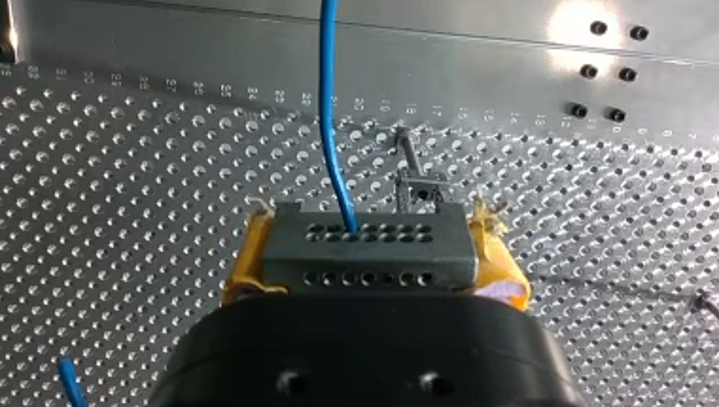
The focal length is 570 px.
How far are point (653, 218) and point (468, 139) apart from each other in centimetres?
17.1

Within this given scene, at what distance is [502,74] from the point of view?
41.9 centimetres

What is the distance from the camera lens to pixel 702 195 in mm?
456

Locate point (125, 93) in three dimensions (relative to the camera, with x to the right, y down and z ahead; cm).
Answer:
(-17.3, -8.2, 42.5)

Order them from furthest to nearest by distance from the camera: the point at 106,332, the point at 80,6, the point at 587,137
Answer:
the point at 106,332 > the point at 587,137 > the point at 80,6

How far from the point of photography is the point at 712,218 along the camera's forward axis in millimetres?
465

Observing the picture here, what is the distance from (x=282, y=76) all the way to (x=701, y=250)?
1.223 ft

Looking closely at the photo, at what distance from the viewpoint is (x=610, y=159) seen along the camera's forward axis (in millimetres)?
447

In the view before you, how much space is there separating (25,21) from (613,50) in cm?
42.3

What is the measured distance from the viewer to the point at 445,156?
1.464ft

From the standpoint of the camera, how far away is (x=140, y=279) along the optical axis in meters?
0.483

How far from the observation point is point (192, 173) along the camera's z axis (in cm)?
44.8

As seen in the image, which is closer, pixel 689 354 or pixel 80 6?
pixel 80 6

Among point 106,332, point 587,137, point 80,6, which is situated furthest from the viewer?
point 106,332

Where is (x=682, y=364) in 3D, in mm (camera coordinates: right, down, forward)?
(296, 147, 518)

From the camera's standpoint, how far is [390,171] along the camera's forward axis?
447 mm

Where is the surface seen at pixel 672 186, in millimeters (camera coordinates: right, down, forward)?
(251, -14, 453)

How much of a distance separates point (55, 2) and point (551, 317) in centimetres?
46.1

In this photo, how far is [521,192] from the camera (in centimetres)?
45.4

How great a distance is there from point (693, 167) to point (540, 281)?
15.0cm

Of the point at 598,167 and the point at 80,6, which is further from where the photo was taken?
the point at 598,167

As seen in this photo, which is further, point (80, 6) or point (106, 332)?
point (106, 332)

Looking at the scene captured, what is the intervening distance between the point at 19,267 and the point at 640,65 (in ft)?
1.701
